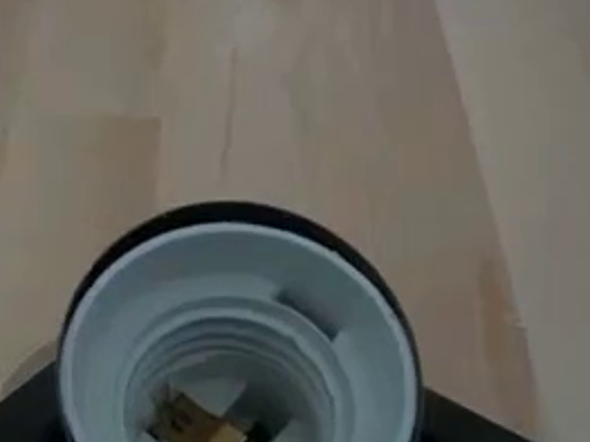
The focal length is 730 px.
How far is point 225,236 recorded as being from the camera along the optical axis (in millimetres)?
92

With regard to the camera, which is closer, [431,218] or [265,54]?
[431,218]

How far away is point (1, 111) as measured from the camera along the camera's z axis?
0.21 m

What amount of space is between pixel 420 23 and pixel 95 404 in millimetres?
196

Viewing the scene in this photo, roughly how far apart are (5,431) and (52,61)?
0.569 feet

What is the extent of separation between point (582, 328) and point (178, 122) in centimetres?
11.7

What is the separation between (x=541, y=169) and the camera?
0.21 metres

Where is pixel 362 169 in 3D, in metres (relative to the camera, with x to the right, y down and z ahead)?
(0.017, -0.014, 0.207)

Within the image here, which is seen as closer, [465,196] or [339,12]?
[465,196]

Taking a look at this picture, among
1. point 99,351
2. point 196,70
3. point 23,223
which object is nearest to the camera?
point 99,351

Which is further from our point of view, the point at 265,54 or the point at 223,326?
the point at 265,54

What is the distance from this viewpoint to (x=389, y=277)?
0.18m

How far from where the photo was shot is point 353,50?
237 mm

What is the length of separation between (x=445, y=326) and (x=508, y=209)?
0.04 meters

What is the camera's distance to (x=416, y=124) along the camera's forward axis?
0.22 meters

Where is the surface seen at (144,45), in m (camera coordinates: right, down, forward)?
(-0.049, -0.056, 0.232)

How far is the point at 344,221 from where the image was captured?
195mm

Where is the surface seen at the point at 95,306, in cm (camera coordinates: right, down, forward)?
(-2.4, 1.0, 8.6)

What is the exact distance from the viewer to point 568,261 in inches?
7.65

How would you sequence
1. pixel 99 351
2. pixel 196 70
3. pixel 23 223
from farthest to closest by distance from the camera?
pixel 196 70
pixel 23 223
pixel 99 351

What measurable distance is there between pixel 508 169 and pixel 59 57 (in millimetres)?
137

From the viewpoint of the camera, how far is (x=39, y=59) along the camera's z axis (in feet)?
0.73

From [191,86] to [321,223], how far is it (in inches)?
2.45
